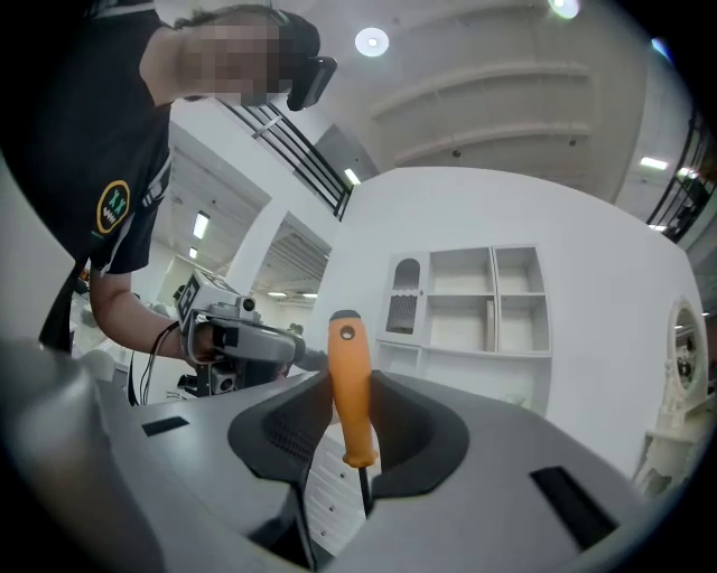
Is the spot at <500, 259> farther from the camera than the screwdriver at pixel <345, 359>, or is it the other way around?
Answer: The more distant is the spot at <500, 259>.
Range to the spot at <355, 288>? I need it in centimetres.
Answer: Maybe 168.4 centimetres.
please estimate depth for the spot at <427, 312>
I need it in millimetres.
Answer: I'd estimate 1020 millimetres.
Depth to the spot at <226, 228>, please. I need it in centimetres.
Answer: Roughly 244.4 centimetres from the viewpoint.
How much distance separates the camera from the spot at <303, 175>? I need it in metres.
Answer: Maybe 2.053 metres.
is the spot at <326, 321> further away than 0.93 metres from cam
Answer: yes
